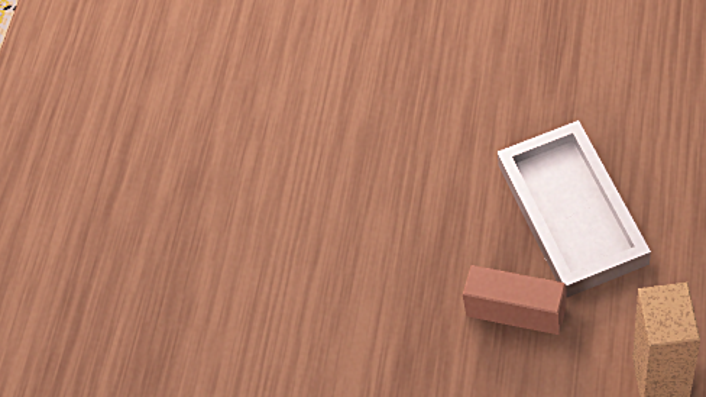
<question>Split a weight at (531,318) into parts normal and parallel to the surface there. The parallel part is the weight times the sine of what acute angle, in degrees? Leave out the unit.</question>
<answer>90</answer>
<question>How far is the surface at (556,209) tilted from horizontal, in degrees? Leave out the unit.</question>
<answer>0</answer>
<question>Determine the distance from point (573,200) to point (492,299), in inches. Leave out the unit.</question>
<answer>3.3</answer>
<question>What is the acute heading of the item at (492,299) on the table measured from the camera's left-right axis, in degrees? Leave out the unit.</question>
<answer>17</answer>
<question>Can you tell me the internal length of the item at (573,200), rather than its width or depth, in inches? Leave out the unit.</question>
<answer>3.1</answer>
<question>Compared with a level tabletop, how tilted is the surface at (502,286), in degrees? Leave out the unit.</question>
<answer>0</answer>
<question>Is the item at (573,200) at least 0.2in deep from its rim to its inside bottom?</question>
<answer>yep</answer>
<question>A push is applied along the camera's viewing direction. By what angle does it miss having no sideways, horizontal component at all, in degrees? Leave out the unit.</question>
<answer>32</answer>
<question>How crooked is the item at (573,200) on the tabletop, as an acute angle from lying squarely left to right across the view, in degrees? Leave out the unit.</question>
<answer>71</answer>
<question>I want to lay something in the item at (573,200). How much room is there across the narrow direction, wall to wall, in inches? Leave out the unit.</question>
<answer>1.5</answer>
